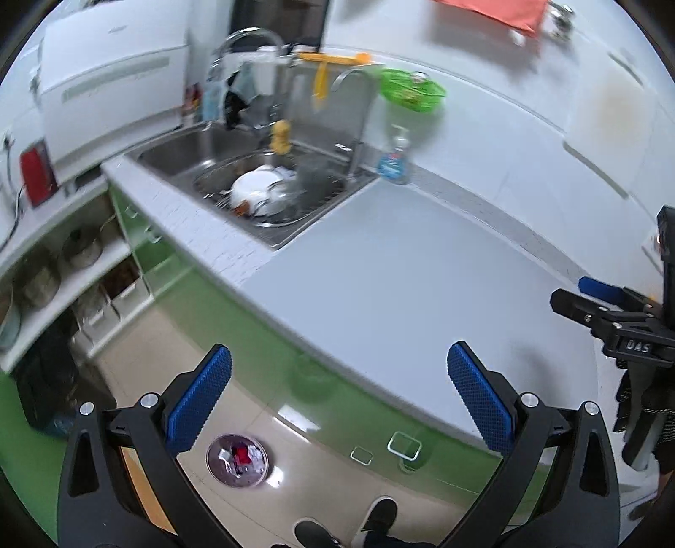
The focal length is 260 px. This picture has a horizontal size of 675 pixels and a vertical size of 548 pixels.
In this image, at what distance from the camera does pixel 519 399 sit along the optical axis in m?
0.063

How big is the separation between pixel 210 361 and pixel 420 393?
26.6 cm

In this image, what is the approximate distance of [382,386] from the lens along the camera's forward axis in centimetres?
28.1

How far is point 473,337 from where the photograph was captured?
34.8 cm

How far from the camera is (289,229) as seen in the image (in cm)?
43.6

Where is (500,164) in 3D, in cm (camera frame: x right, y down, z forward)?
(40.3, -26.8, 50.5)

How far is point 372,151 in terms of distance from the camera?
666 millimetres

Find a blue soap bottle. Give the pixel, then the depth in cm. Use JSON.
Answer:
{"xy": [395, 160], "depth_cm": 60.0}

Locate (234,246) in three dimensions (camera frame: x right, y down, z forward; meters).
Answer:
(-0.164, -0.043, 0.390)

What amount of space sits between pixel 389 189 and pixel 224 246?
0.425 meters

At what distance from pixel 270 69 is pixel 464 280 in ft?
2.346

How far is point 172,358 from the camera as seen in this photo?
989 millimetres

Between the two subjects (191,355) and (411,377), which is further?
(191,355)

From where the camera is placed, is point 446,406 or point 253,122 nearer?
point 446,406

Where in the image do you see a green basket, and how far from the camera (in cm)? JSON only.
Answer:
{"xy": [411, 91], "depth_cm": 44.0}

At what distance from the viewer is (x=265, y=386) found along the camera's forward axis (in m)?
0.695

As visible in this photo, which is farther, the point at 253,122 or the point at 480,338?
the point at 253,122

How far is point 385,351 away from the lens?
313 mm

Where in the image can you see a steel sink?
[262,186]

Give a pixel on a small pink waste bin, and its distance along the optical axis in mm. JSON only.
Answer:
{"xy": [237, 460], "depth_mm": 708}

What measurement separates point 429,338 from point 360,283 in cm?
13.0
